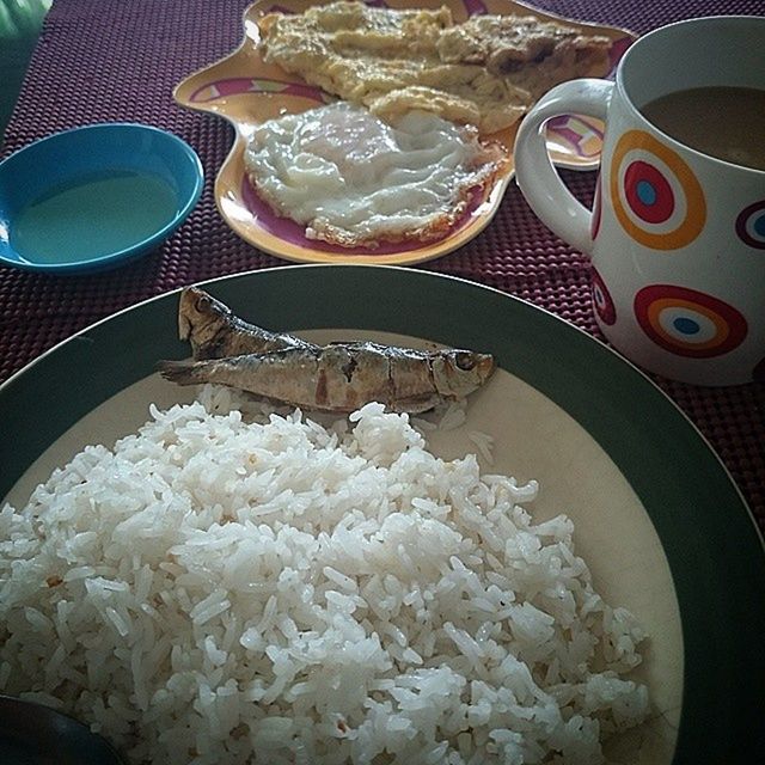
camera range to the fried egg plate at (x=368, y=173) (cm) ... 52.0
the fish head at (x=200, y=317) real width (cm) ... 1.9
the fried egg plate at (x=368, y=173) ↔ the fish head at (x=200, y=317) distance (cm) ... 13.3
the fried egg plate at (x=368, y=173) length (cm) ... 10.7
